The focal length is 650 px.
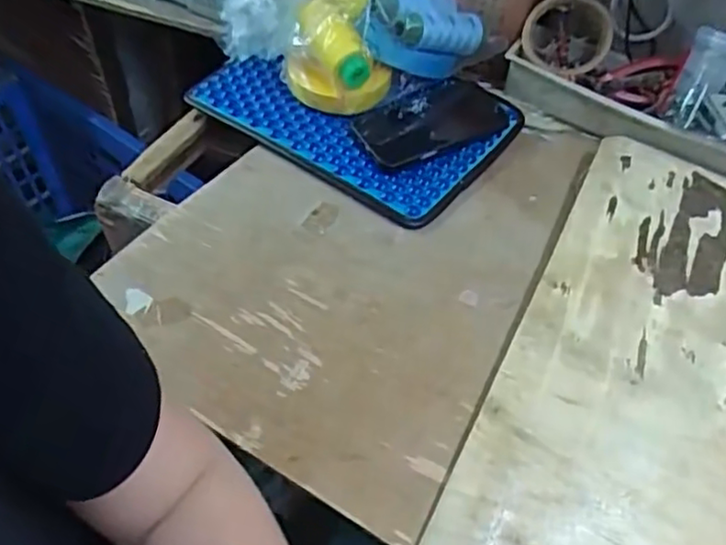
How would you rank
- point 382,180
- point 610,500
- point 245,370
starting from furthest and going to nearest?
point 382,180 → point 245,370 → point 610,500

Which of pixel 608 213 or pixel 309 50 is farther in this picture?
pixel 309 50

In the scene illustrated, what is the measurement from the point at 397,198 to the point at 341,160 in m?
0.077

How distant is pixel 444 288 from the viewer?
58.7 centimetres

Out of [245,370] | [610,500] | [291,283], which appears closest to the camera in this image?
[610,500]

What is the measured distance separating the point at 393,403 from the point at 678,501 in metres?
0.220

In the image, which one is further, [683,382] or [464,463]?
[683,382]

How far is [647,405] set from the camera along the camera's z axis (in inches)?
20.26

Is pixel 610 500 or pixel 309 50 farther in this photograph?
pixel 309 50

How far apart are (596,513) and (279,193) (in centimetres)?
40.5

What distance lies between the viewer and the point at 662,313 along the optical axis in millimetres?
566

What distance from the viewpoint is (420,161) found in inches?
26.81

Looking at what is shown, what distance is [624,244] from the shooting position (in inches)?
24.05

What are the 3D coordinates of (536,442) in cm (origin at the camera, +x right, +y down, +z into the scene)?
(13.2, 12.9, 49.2)

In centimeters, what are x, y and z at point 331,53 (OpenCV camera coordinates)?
(-3.3, -23.4, 69.0)

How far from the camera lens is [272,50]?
74.1 cm

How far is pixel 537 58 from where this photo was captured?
728 mm

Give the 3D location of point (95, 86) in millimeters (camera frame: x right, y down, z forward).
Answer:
(-463, -322, 1128)

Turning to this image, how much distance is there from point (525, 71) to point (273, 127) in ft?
0.960

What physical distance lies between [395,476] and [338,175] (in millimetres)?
317

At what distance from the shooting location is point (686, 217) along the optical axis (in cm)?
63.3

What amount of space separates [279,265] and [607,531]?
1.117 feet

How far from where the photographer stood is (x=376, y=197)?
0.652 m
